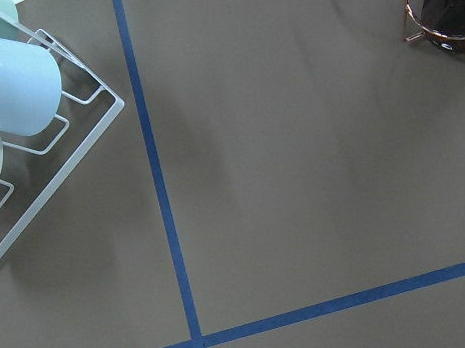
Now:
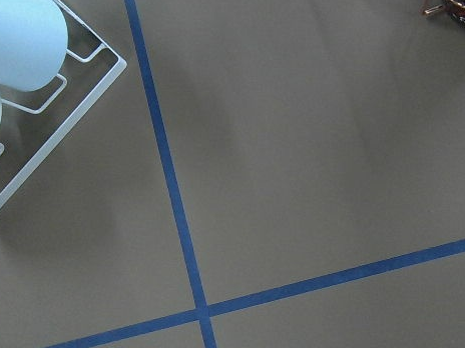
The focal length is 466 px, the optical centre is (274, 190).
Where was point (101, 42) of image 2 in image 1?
[100, 84]
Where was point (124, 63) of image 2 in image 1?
[122, 103]
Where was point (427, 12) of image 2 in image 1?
[408, 39]
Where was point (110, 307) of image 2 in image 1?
[111, 339]
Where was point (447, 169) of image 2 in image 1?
[435, 194]
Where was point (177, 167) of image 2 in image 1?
[172, 201]
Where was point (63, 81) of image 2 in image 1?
[66, 123]
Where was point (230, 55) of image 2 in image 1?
[220, 91]
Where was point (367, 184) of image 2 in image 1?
[355, 212]
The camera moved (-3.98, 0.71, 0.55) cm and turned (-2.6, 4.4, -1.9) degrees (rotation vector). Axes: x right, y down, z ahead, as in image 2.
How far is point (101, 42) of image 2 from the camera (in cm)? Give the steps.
In image 1: (100, 84)
Lens distortion: small
Corrected for the turn = (100, 84) rotated by (2.6, -4.4, 1.9) degrees = (60, 51)
Parallax in x = 60 - 101 = -41 px
Pixels from centre = 60 - 274 = -214 px
Depth = (focal length · move right - pixels from centre · move ahead) / parallax = (466 · (-3.98) - (-214) · 0.55) / (-41) = (-1854.68 - (-117.7)) / (-41) = -1736.98 / (-41) = 42.4 cm
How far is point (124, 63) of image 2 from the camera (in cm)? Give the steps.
In image 1: (122, 103)
Lens distortion: small
Corrected for the turn = (122, 103) rotated by (2.6, -4.4, 1.9) degrees = (83, 72)
Parallax in x = 83 - 124 = -41 px
Pixels from centre = 83 - 274 = -191 px
Depth = (focal length · move right - pixels from centre · move ahead) / parallax = (466 · (-3.98) - (-191) · 0.55) / (-41) = (-1854.68 - (-105.05)) / (-41) = -1749.63 / (-41) = 42.7 cm
